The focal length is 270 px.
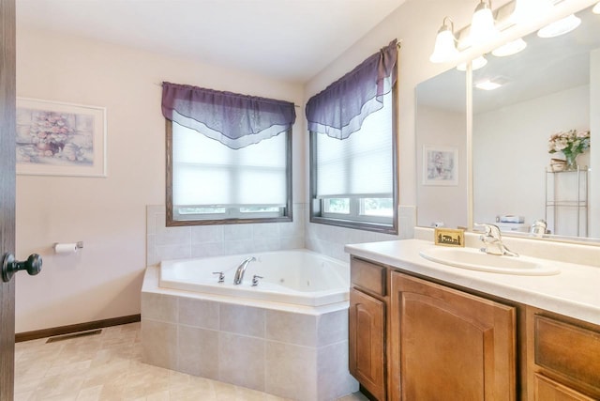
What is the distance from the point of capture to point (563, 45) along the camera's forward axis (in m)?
1.14

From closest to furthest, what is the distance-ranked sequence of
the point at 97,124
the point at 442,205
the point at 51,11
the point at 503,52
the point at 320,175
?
the point at 503,52, the point at 442,205, the point at 51,11, the point at 97,124, the point at 320,175

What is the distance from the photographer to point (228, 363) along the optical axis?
1646mm

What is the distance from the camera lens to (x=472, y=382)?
896mm

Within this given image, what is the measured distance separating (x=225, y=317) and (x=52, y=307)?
163cm

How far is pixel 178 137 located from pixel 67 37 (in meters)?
1.11

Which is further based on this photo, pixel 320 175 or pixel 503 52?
pixel 320 175

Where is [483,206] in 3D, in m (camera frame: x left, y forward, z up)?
(-0.96, 1.43, -0.03)

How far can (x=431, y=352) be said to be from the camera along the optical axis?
1.04 metres

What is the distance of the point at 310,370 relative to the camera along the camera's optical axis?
4.83 feet

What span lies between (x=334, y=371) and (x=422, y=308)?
0.75 meters

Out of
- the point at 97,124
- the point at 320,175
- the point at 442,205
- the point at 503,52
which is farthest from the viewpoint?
the point at 320,175

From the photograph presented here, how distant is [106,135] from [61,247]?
0.97 meters

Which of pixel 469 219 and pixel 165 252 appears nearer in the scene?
pixel 469 219

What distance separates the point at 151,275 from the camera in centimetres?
221

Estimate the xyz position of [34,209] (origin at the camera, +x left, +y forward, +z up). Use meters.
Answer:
(2.08, 2.12, -0.07)

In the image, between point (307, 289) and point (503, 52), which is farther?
point (307, 289)

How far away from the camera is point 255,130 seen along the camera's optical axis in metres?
2.84

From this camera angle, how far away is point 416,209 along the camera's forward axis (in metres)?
1.78

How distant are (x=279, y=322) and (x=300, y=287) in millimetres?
1212

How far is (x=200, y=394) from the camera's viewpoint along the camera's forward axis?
60.4 inches

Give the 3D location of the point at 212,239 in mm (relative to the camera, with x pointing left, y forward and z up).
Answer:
(877, 2719, -394)

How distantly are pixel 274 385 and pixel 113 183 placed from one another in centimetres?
206
